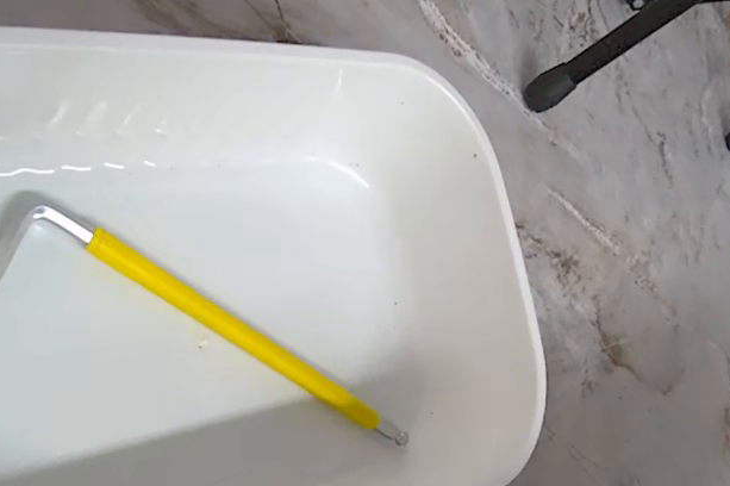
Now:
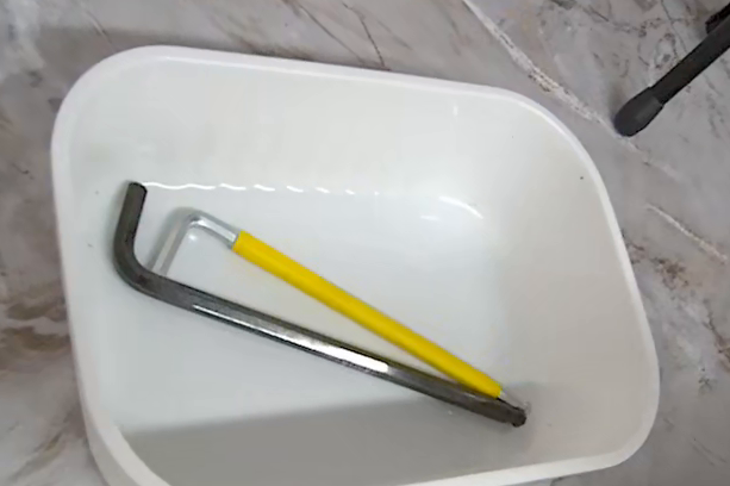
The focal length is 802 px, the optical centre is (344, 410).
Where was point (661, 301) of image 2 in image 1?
[553, 299]
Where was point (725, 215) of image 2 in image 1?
[622, 200]
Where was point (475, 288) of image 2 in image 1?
[364, 282]
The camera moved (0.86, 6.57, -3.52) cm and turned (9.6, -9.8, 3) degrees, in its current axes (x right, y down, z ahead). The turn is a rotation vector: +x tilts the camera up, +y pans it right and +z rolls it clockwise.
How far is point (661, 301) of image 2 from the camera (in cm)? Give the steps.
In image 1: (553, 299)
Lens distortion: small, but non-square pixels can throw off triangulation
Depth ≈ 45.9 cm
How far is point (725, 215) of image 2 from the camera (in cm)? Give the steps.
In image 1: (622, 200)
Lens distortion: small, but non-square pixels can throw off triangulation
Depth ≈ 51.1 cm
